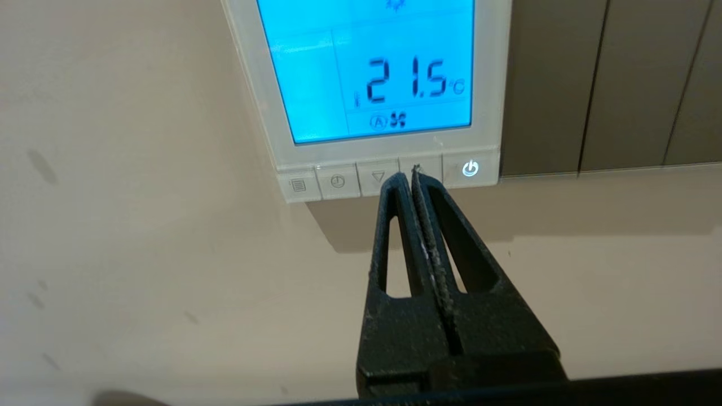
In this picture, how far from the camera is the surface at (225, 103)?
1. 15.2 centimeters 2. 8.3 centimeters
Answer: 1. 15.2 centimeters
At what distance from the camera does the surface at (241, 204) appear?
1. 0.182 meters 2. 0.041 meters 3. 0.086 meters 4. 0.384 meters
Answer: 1. 0.182 meters
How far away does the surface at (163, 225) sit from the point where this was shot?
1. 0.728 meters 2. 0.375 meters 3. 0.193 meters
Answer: 3. 0.193 meters
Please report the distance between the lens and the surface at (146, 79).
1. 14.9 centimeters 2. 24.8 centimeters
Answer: 1. 14.9 centimeters
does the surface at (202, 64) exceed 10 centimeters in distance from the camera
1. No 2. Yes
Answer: 2. Yes
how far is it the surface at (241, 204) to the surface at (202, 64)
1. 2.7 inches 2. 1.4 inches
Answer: 1. 2.7 inches
